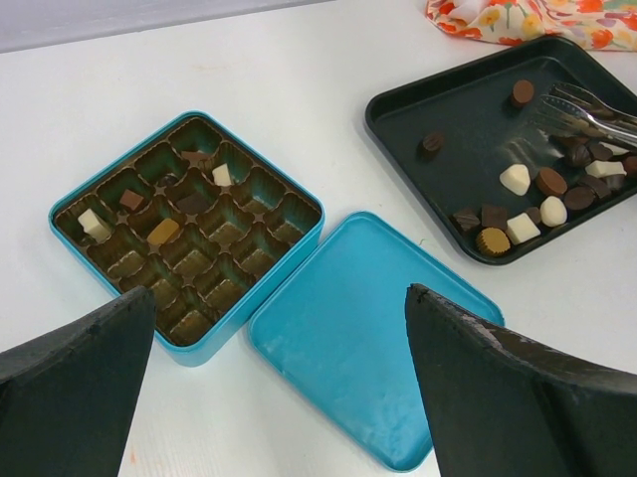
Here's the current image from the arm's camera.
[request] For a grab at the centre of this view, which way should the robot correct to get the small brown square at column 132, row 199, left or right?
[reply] left
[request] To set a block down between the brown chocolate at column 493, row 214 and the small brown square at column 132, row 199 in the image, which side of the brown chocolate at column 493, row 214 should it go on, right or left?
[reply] left
